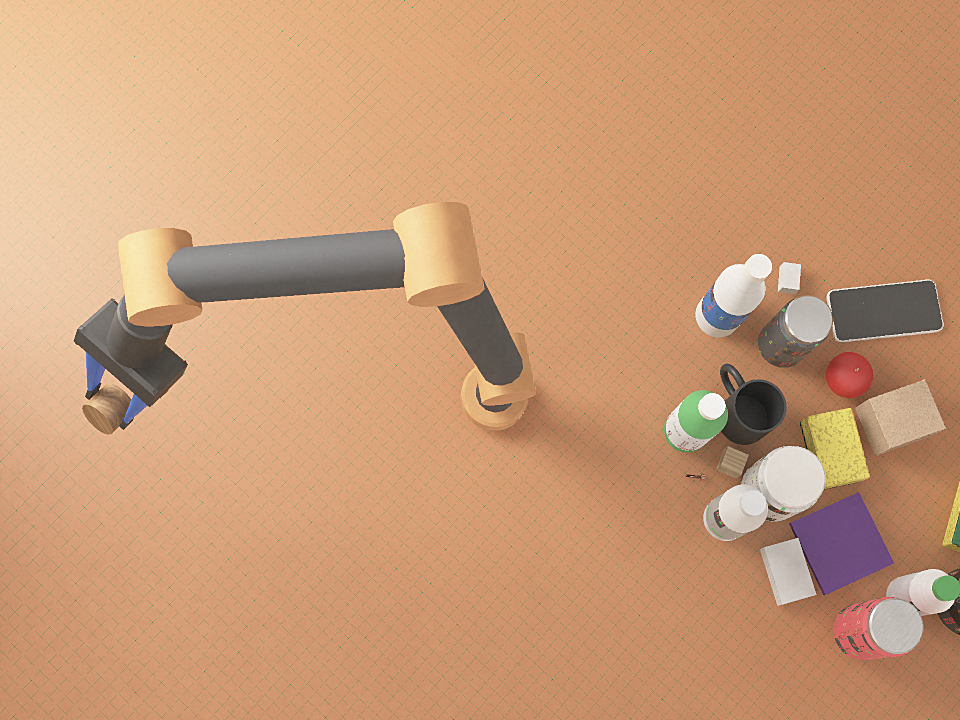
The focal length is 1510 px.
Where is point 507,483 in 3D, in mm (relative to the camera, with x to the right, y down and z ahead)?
(35, 158, 1942)

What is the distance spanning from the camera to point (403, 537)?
191.9cm

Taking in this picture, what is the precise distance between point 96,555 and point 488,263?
62.6cm

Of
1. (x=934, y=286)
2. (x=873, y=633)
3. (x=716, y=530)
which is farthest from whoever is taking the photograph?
(x=934, y=286)

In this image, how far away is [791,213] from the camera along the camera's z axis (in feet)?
6.716

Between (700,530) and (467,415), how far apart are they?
33.3cm

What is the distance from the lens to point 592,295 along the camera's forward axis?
200.5 cm

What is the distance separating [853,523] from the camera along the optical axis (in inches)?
76.68

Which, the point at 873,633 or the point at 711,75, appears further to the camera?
the point at 711,75

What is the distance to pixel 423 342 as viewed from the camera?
6.486 feet

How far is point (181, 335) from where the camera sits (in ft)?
6.430

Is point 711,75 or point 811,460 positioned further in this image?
point 711,75

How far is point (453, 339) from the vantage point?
1980 millimetres

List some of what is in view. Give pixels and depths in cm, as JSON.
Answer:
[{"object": "bottle", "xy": [926, 590], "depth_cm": 181.8}, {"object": "mug", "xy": [751, 407], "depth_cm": 197.9}]

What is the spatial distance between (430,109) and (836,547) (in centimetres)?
78.9

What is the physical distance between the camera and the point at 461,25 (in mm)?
2080

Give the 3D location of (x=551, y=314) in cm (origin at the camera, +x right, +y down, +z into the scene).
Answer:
(9.4, -6.0, 199.6)

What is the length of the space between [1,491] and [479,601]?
2.022 ft
